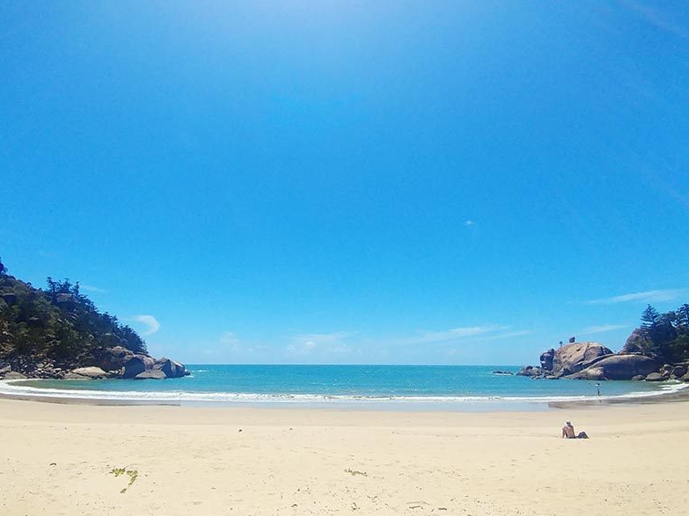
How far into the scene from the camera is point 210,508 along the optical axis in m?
8.51

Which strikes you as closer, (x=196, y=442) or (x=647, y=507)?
(x=647, y=507)

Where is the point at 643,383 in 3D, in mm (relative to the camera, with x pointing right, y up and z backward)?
(44264, -18789, -70816)

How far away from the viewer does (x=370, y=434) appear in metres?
18.0

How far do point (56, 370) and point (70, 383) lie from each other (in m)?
17.9

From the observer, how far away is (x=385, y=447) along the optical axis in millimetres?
15290

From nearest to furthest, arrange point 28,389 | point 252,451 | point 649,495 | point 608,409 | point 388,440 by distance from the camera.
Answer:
point 649,495
point 252,451
point 388,440
point 608,409
point 28,389

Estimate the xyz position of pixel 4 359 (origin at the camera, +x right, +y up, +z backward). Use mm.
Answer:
(-56663, -17047, -72543)

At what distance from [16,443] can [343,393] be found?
130ft

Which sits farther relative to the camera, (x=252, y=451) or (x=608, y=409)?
(x=608, y=409)

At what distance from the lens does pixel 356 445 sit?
50.8 ft

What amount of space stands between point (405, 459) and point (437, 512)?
15.9ft

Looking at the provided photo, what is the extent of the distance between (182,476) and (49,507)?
3029mm

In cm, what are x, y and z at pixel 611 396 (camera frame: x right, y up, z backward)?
(2605, -1368, -4663)

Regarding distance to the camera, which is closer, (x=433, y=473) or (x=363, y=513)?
(x=363, y=513)

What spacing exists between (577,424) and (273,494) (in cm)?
1868

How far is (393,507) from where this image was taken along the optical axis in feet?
29.5

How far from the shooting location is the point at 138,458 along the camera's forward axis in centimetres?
1241

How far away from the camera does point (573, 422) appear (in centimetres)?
2368

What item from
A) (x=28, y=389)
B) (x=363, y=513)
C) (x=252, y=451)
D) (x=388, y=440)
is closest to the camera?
(x=363, y=513)

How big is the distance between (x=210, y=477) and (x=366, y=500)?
389 centimetres

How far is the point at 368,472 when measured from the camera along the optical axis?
11646 mm

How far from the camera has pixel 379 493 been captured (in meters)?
9.88
